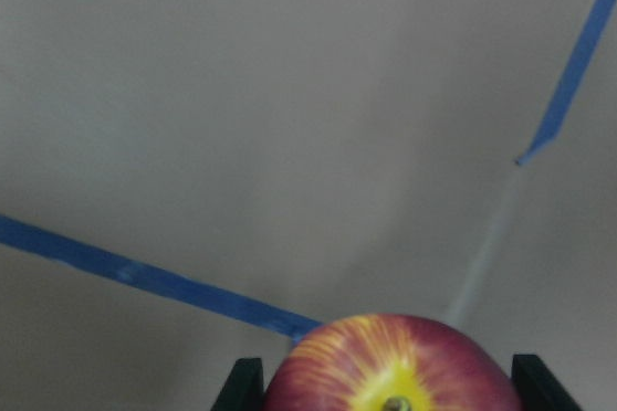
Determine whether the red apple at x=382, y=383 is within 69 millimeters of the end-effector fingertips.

Yes.

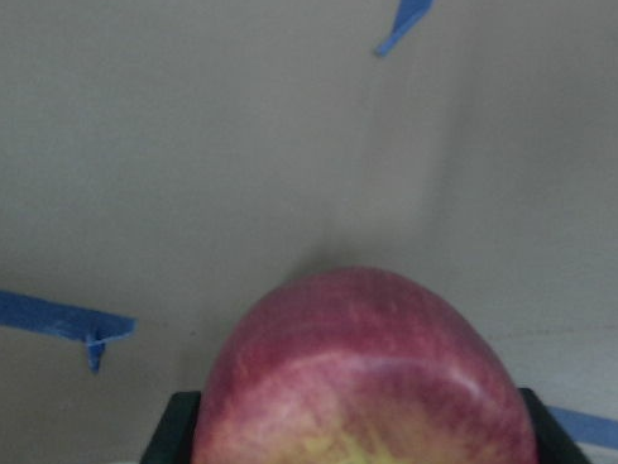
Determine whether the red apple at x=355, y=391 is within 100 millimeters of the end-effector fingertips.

Yes.

